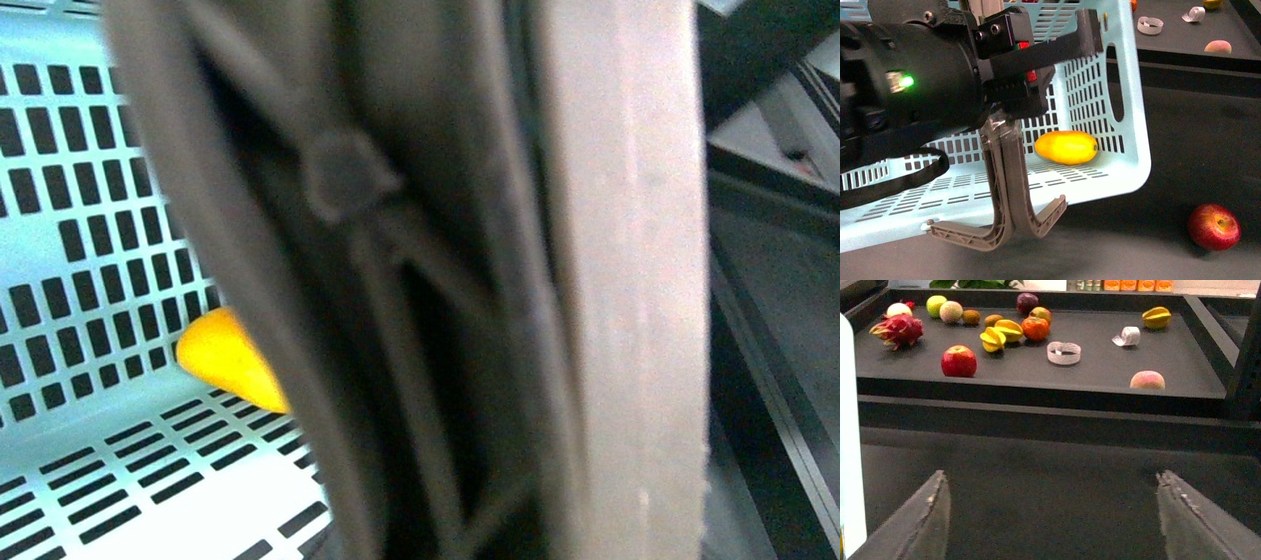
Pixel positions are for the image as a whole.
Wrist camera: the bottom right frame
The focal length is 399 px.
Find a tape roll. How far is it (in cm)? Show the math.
Location: (1063, 352)
Opposite edges: (1046, 354), (1080, 354)
Span in the image = 1080 - 1046 = 34 px
Actual span: about 9.8 cm
Depth = focal length * actual span / span in the image = 399 * 9.8 / 34 = 115.0 cm
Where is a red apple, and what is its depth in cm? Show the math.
Location: (958, 359)
Opposite edges: (941, 361), (977, 361)
Span in the image = 977 - 941 = 36 px
Actual span: about 9.5 cm
Depth = focal length * actual span / span in the image = 399 * 9.5 / 36 = 105.3 cm
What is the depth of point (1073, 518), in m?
0.65
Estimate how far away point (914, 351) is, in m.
1.21
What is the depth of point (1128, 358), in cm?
115.0
